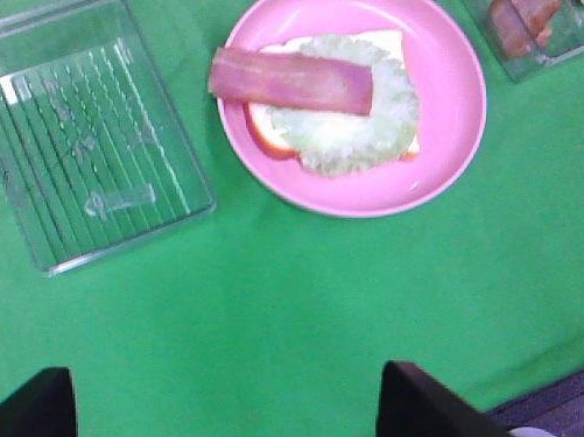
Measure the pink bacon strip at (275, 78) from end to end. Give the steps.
Real span ≈ 12.5 cm
Endpoints: (211, 72), (372, 88)
Span in the image = √((372 − 211)² + (88 − 72)²) = 162 px
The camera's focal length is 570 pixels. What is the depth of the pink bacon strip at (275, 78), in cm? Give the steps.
Distance from the camera = focal length × real span ÷ span in the image = 570 × 12.5 ÷ 162 = 44.0 cm
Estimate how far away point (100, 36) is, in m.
0.472
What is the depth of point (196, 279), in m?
0.439
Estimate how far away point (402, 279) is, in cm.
44.8
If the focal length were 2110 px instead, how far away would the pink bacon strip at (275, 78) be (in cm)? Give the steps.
Distance from the camera = focal length × real span ÷ span in the image = 2110 × 12.5 ÷ 162 = 162.8 cm
